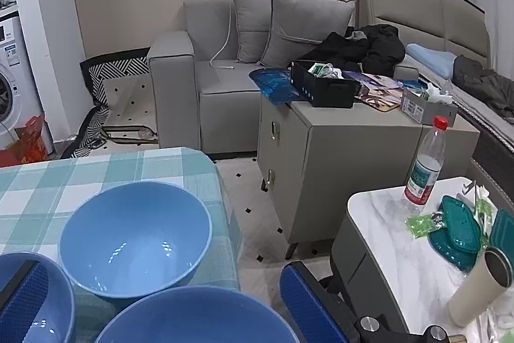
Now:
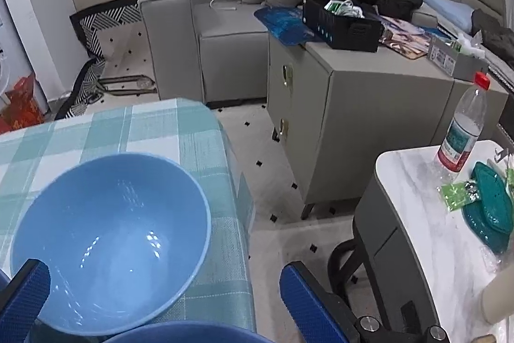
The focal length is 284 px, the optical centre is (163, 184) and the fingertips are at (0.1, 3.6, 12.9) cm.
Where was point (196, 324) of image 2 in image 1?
[202, 288]
